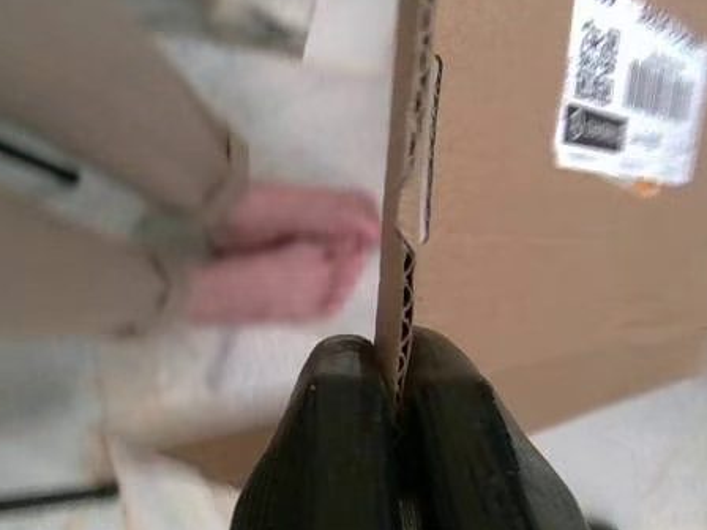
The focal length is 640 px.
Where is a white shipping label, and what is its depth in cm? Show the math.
Pixel: (638, 65)
Endpoints: (617, 177), (648, 3)
Apparent size = sqrt((648 - 617)^2 + (177 - 3)^2) = 177 px
Physical size ≈ 4.5 cm
Distance from the camera = focal length * physical size / apparent size = 640 * 4.5 / 177 = 16.3 cm
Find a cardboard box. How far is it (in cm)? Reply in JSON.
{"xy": [586, 286], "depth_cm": 16.6}
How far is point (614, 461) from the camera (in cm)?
63.7
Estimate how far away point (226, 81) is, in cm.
88.8
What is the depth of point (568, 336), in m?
0.166
